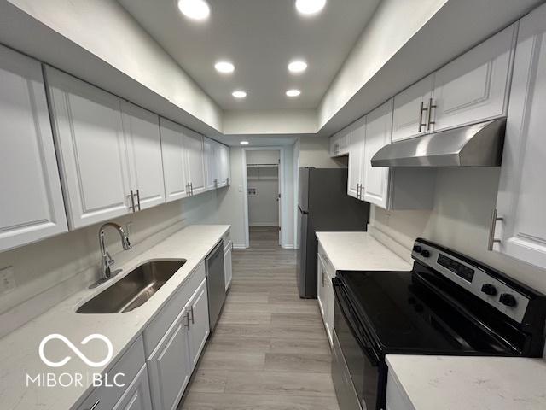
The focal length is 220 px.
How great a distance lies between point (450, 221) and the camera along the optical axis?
138cm

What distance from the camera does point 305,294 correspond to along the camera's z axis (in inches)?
114

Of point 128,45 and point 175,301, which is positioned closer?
point 128,45

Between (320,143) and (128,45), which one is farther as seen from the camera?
(320,143)

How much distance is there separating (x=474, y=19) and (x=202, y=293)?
228cm

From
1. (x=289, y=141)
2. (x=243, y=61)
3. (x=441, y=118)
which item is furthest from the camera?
(x=289, y=141)

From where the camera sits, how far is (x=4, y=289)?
1039 mm

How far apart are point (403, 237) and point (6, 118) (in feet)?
8.01

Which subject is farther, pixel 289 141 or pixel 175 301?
pixel 289 141

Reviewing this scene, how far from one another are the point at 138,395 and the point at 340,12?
7.31 ft

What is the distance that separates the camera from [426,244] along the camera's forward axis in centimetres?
148

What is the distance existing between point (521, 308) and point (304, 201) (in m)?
2.04

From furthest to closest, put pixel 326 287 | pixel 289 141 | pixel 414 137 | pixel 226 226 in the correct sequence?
pixel 289 141
pixel 226 226
pixel 326 287
pixel 414 137

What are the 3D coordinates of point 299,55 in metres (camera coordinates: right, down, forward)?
(0.19, -1.11, 1.67)

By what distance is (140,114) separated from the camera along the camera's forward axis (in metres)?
1.66

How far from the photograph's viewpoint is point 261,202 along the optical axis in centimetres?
666

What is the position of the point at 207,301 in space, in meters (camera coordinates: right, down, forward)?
(-0.62, 0.92, 2.12)

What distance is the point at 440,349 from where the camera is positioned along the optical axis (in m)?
0.92

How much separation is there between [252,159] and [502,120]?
5662 millimetres

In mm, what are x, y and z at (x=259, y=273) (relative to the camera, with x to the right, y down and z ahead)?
(-218, 1134, 3691)

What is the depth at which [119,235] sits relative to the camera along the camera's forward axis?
181cm

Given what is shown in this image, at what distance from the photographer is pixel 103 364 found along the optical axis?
0.86 m

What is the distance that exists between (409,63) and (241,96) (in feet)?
6.15
